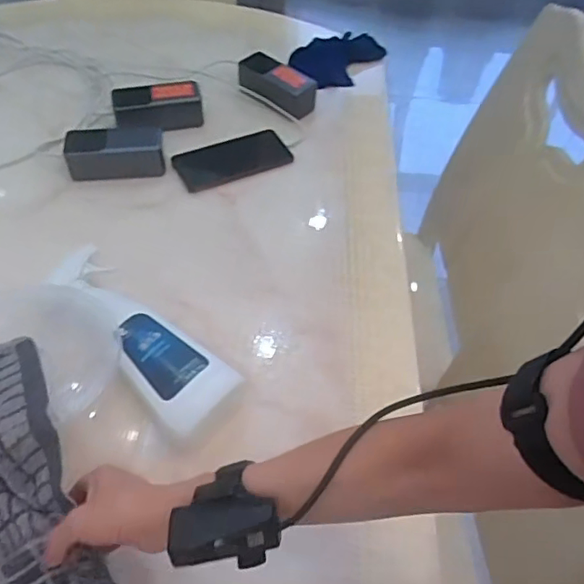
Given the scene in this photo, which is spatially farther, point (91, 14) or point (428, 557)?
point (91, 14)

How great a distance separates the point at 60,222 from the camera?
733 mm

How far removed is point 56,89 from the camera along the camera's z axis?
0.94 meters

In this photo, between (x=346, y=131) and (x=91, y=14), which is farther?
(x=91, y=14)

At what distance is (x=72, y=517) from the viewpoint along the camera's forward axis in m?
0.42

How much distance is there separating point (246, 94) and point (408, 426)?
0.70 m

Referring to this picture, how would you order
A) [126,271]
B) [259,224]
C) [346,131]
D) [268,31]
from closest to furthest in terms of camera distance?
1. [126,271]
2. [259,224]
3. [346,131]
4. [268,31]

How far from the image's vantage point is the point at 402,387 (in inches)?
24.10

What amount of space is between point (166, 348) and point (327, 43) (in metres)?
0.72

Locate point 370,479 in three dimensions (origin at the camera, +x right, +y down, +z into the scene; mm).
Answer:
(52, 125, 380)

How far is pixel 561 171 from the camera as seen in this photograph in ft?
2.67

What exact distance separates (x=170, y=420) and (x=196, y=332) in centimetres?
13.3

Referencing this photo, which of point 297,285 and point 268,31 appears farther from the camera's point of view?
point 268,31

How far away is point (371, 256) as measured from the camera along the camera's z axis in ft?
2.42

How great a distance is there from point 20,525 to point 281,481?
0.780ft

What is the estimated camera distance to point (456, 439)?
35.5 cm

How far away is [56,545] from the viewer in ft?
1.41

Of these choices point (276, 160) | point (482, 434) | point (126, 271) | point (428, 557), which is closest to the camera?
point (482, 434)

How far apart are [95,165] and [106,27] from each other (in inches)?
16.94

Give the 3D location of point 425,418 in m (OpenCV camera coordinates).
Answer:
(0.090, 0.086, 0.384)

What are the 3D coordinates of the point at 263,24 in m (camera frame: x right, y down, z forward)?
(-0.054, -0.505, 1.072)

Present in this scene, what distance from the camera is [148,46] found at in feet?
3.43

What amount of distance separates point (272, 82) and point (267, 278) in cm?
37.3
